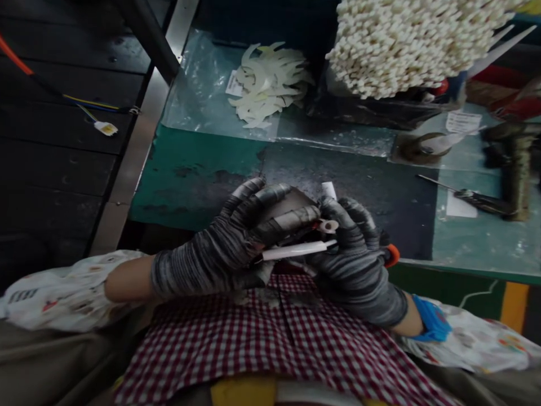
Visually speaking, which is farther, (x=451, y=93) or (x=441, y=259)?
(x=441, y=259)

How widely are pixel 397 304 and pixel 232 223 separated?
0.196 meters

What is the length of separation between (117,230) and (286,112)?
399mm

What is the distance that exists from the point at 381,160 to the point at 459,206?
0.165 metres

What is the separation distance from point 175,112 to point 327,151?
0.277m

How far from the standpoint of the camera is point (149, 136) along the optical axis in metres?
0.283

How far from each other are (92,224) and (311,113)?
0.459m

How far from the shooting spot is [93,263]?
0.173 meters

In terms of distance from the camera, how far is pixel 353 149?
0.325 m

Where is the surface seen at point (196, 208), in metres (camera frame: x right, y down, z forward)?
(-0.126, 0.012, 0.286)

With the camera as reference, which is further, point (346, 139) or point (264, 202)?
point (346, 139)

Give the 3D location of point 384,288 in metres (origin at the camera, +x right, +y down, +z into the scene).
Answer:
(0.109, 0.111, 0.188)

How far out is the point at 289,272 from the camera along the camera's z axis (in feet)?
1.043

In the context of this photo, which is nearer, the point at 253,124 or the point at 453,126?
the point at 253,124

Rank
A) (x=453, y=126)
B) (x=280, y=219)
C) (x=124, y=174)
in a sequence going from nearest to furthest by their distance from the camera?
(x=280, y=219) < (x=124, y=174) < (x=453, y=126)

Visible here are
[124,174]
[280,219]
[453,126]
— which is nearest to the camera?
[280,219]

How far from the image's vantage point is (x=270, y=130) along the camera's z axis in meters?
0.306

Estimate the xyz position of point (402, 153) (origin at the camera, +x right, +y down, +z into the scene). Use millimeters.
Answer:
(220, -111, 332)

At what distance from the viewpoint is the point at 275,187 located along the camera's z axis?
0.176 m

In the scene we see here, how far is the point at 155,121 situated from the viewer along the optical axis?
11.13 inches

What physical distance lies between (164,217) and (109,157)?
17.6 centimetres

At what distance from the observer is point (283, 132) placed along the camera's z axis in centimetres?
31.1

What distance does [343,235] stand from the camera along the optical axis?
0.181 metres
